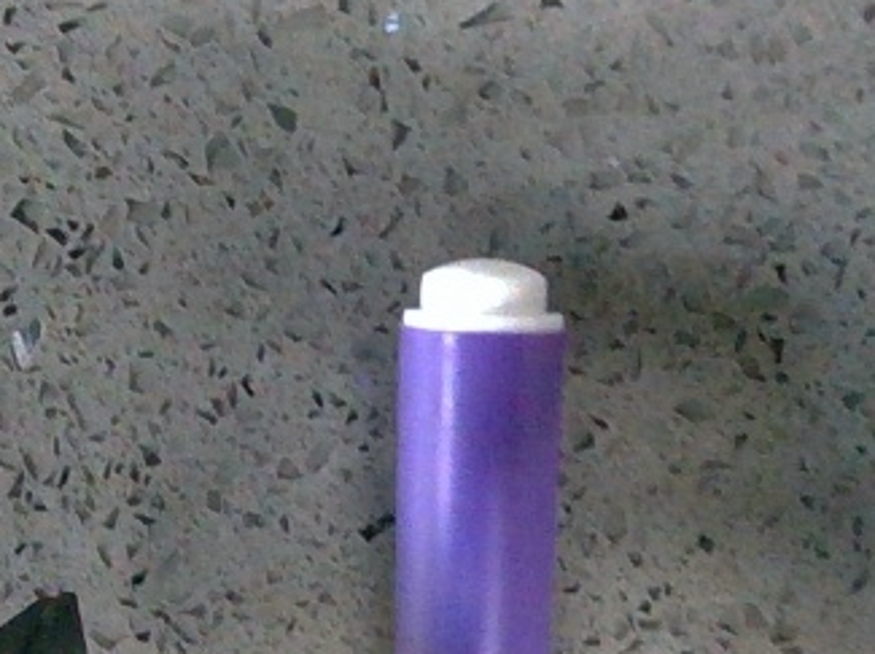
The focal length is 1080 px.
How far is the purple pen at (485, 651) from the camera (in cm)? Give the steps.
Physical size ≈ 1.5 cm
Edges: (396, 650), (547, 653)
Apparent size = √((547 − 396)² + (653 − 650)²) = 151 px
Distance = focal length × physical size ÷ apparent size = 1080 × 1.5 ÷ 151 = 10.7 cm
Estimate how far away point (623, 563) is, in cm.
11.2
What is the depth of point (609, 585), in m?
0.11
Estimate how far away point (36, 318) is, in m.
0.11
